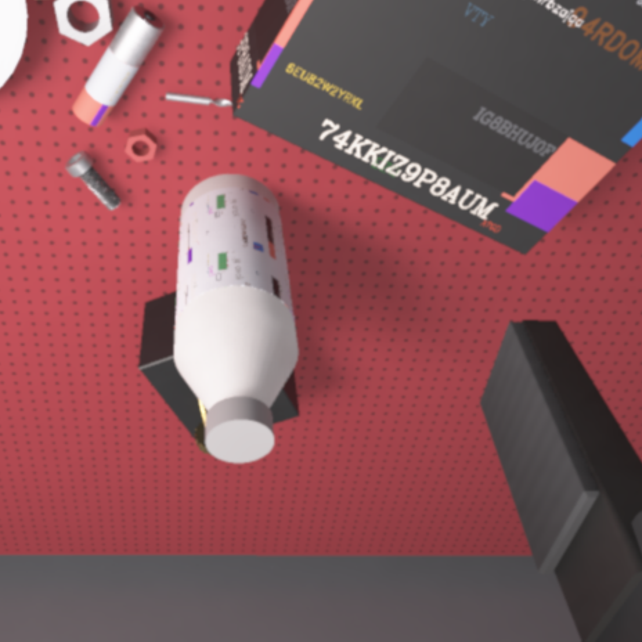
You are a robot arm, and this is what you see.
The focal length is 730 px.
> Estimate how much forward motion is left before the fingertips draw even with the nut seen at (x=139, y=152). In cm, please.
~28.2cm
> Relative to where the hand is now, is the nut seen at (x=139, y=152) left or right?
left
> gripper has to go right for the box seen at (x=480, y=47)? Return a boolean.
true
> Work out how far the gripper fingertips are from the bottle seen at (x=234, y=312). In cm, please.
~22.0cm
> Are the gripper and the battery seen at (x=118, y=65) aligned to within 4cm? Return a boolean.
false
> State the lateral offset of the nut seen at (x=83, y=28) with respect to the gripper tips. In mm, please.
left: 71mm
